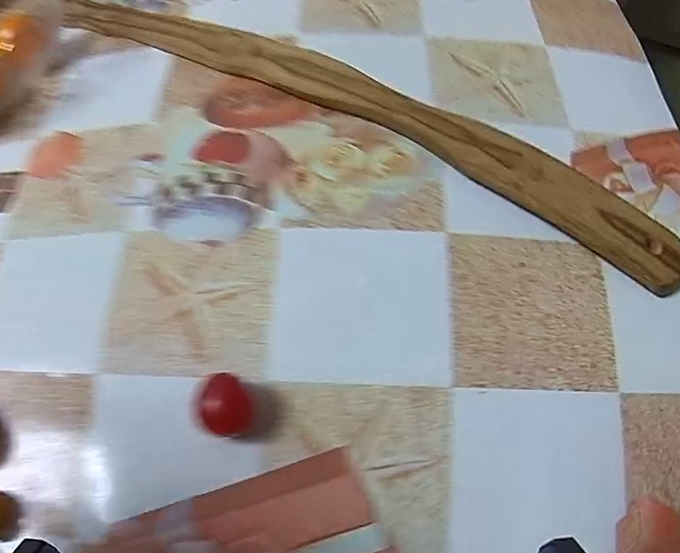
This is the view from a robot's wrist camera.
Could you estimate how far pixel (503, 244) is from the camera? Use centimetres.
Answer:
21.7
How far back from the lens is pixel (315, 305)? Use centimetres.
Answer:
20.6
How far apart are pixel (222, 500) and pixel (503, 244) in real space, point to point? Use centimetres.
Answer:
14.4
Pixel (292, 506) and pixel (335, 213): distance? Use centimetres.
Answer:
11.5
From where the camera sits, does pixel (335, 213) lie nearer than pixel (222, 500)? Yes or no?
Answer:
no
